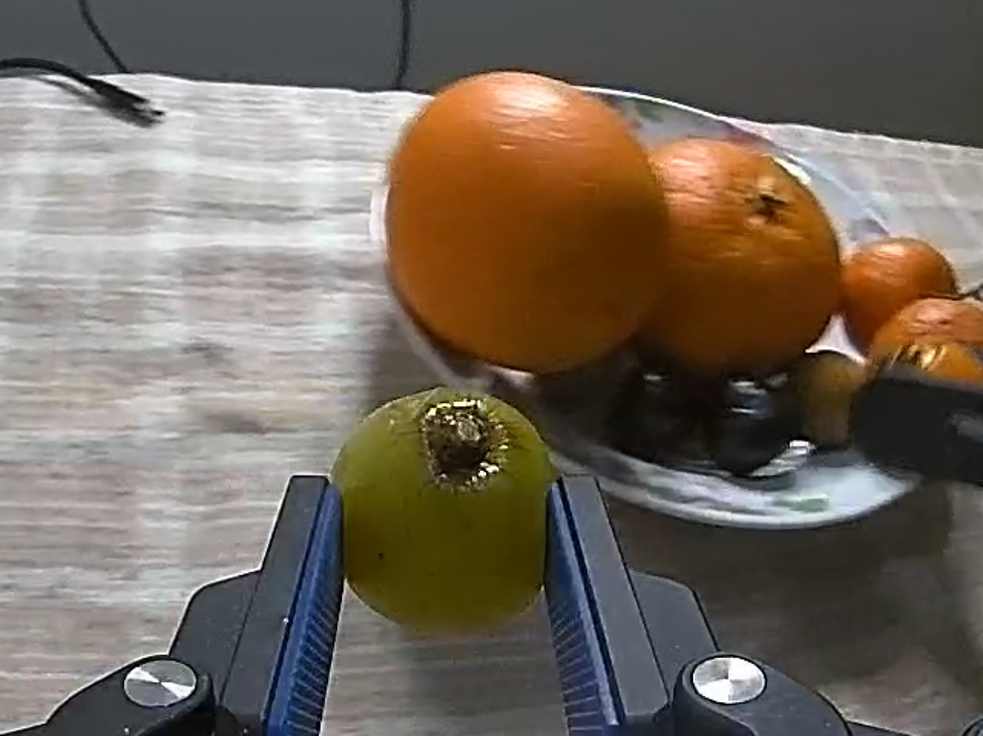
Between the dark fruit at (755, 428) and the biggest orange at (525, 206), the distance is 8 centimetres.
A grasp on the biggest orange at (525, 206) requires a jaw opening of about 6 centimetres.
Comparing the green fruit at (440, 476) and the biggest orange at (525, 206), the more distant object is the biggest orange.
